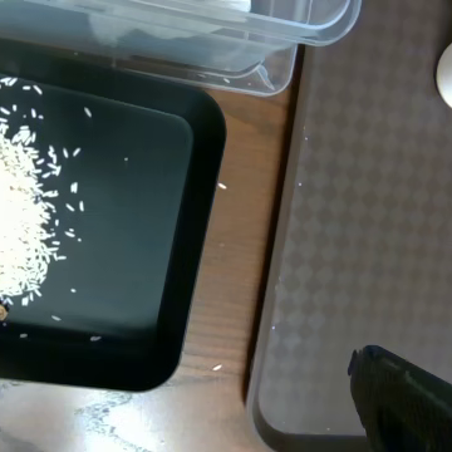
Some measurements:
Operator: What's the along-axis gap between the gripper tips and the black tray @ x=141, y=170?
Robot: around 19.2 centimeters
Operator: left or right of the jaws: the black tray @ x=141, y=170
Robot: left
